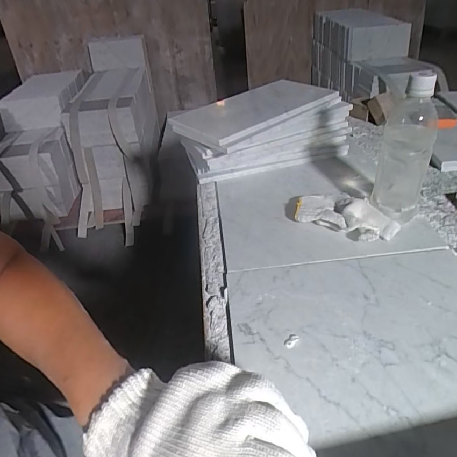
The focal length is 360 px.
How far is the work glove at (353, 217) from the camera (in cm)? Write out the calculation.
Edges: (297, 200), (399, 230)
Actual size ≈ 16.1 cm
Size in the image = sqrt((399 - 297)^2 + (230 - 200)^2) = 106 px
Depth = focal length * actual size / size in the image = 360 * 16.1 / 106 = 54.7 cm
